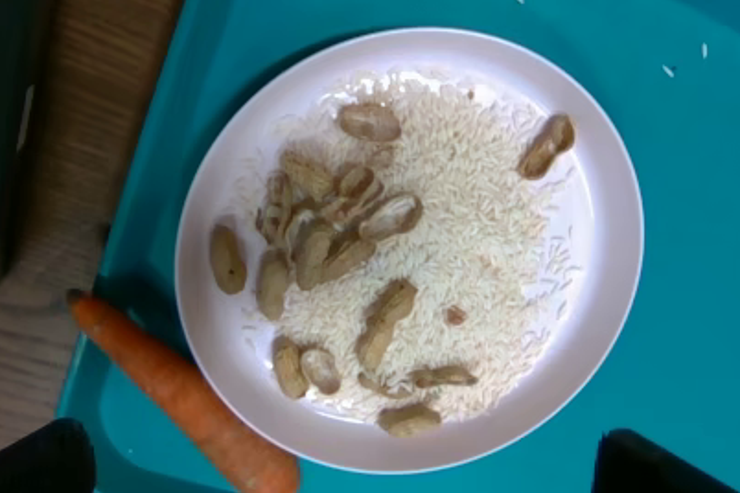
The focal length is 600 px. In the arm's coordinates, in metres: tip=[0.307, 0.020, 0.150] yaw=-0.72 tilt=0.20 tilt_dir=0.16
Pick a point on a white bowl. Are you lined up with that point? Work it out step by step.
White bowl: at (346, 444)
Spot straight below the gripper: (297, 220)
Error right in the image ≈ 0.019 m
Error up in the image ≈ -0.103 m
Image right, in the arm's axes = (cos(yaw), sin(yaw)) = (cos(-0.72), sin(-0.72)) = (0.752, -0.659)
Image up, in the arm's axes = (-sin(yaw), cos(yaw)) = (0.659, 0.752)
Move = error right · image right + error up · image up = 0.019 · (0.752, -0.659) + (-0.103) · (0.659, 0.752) = (-0.054, -0.090) m
Goal = tip + move = (0.307, 0.020) + (-0.054, -0.090) = (0.253, -0.070) m
Length of the move = √((-0.054)² + (-0.090)²) = 0.105 m
Lined up (within 0.02 m)? 0.105 ≥ 0.02, so no
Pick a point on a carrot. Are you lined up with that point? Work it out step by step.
Carrot: at (256, 466)
Spot straight below the gripper: (297, 220)
Error right in the image ≈ -0.019 m
Error up in the image ≈ -0.101 m
Image right, in the arm's axes = (cos(yaw), sin(yaw)) = (cos(-0.72), sin(-0.72)) = (0.752, -0.659)
Image up, in the arm's axes = (-sin(yaw), cos(yaw)) = (0.659, 0.752)
Move = error right · image right + error up · image up = -0.019 · (0.752, -0.659) + (-0.101) · (0.659, 0.752) = (-0.081, -0.063) m
Goal = tip + move = (0.307, 0.020) + (-0.081, -0.063) = (0.226, -0.043) m
Length of the move = √((-0.081)² + (-0.063)²) = 0.103 m
Lined up (within 0.02 m)? 0.103 ≥ 0.02, so no
